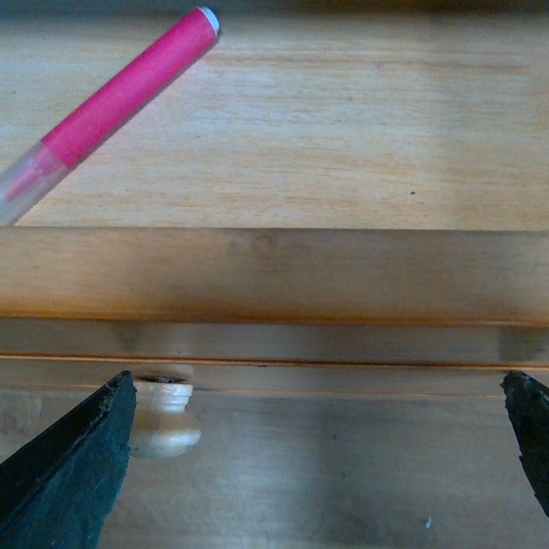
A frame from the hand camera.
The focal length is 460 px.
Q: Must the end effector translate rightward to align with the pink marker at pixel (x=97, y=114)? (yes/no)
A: No
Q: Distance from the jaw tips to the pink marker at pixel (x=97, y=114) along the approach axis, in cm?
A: 12.4 centimetres
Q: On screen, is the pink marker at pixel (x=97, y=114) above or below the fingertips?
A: Above
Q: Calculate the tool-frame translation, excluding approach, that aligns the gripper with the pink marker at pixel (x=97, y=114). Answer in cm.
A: Left 8.3 centimetres / up 3.4 centimetres
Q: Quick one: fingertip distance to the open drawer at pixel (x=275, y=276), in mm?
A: 37 millimetres
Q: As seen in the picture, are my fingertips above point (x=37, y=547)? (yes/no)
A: Yes
